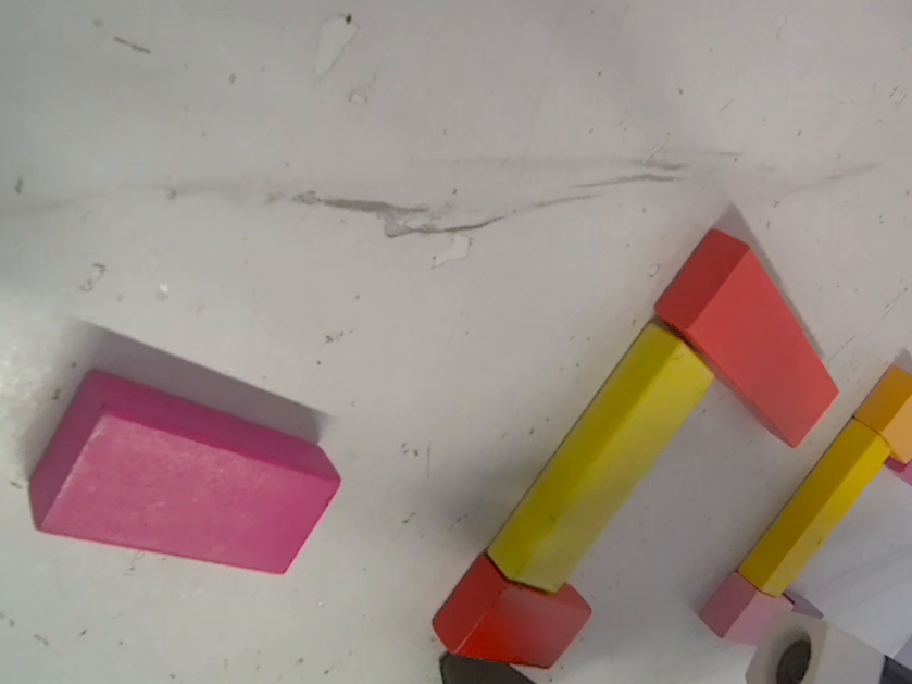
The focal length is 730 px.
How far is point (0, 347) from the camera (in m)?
0.135
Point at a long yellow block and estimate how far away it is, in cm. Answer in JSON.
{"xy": [603, 455], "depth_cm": 23.1}
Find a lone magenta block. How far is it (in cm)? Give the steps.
Pixel: (182, 470)
Edges: (47, 442), (311, 532)
Apparent size = √((311 - 47)² + (532 - 442)²) = 279 px
True size ≈ 6.1 cm
Distance from the camera = focal length × true size / apparent size = 730 × 6.1 / 279 = 16.0 cm
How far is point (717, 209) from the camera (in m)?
0.225
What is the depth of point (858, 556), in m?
0.472
